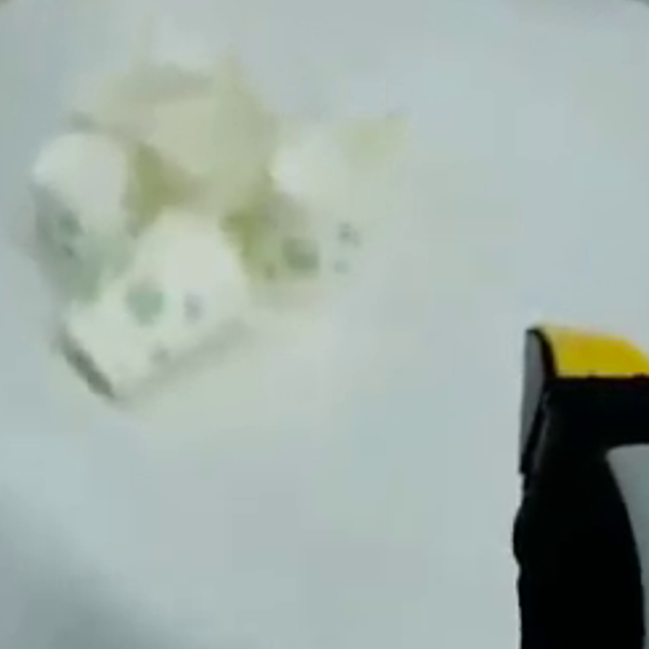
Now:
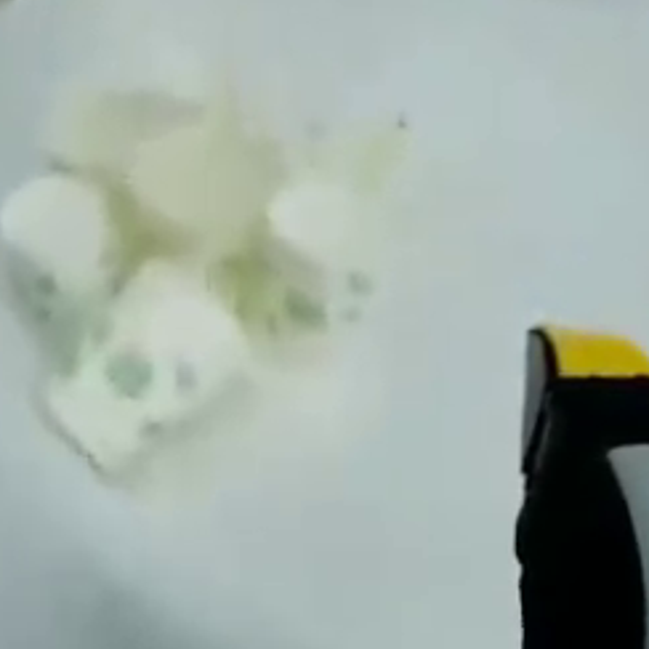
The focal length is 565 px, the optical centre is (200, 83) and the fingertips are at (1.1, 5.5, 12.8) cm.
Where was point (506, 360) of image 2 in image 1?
[503, 357]
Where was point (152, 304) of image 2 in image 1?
[168, 245]
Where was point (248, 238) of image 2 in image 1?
[253, 195]
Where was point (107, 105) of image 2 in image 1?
[129, 74]
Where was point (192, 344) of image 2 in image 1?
[201, 281]
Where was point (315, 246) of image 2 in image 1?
[312, 199]
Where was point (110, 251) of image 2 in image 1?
[132, 195]
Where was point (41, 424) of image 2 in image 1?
[58, 354]
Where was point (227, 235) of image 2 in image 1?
[234, 193]
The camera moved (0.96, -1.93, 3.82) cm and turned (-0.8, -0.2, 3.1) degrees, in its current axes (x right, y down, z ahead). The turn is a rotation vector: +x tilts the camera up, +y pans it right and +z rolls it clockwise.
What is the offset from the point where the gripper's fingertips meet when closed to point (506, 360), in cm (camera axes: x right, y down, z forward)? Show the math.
In image 1: (503, 357)
Lens distortion: too large to triangulate
Depth by eye ≈ 23.6 cm
Right of the camera ≈ 15.9 cm
Down from the camera ≈ 14.4 cm
Offset = (right, down, depth) − fingertips = (15.9, 14.4, 23.6) − (1.1, 5.5, 12.8) = (14.8, 8.9, 10.8) cm
If I closed now, would that point be between the fingertips? no
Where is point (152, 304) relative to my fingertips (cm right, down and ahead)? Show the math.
In image 1: (168, 245)
Lens distortion: too large to triangulate
Depth by eye ≈ 22.3 cm
Right of the camera ≈ -2.0 cm
Down from the camera ≈ 9.3 cm
Offset = (right, down, depth) − fingertips = (-2.0, 9.3, 22.3) − (1.1, 5.5, 12.8) = (-3.1, 3.8, 9.5) cm
If I closed now, would that point be between the fingertips? no
